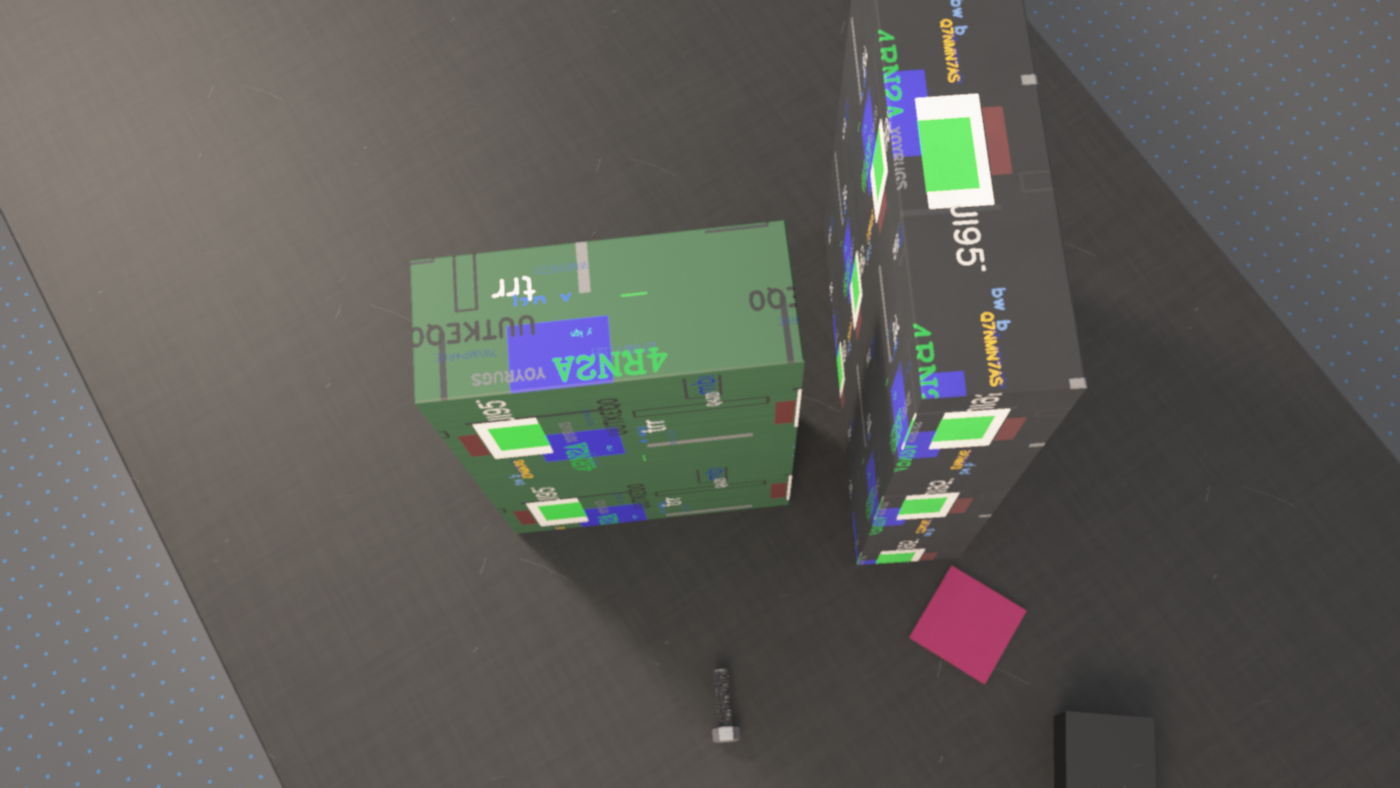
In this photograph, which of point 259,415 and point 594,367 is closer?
point 594,367

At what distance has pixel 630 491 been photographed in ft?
2.225

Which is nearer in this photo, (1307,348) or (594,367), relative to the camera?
(594,367)

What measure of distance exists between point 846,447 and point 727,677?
0.479ft

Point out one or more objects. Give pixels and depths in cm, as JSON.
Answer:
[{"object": "tile", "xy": [967, 624], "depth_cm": 71.3}]

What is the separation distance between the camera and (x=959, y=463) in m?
0.535

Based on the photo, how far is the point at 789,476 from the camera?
682 millimetres

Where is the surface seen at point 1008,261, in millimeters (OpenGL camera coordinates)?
(110, 47, -465)

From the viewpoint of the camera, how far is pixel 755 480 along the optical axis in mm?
683

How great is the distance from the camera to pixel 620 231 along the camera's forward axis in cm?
80.0

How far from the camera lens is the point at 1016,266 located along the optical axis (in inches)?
18.30

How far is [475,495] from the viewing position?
75.0cm

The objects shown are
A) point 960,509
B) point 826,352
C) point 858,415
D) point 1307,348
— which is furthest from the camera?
point 1307,348

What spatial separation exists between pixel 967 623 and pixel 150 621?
101.4cm

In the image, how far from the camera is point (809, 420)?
757 mm

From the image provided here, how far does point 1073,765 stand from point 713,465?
0.785ft

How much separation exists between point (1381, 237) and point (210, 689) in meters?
1.389

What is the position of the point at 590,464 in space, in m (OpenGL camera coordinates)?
(-0.052, -0.034, -0.624)
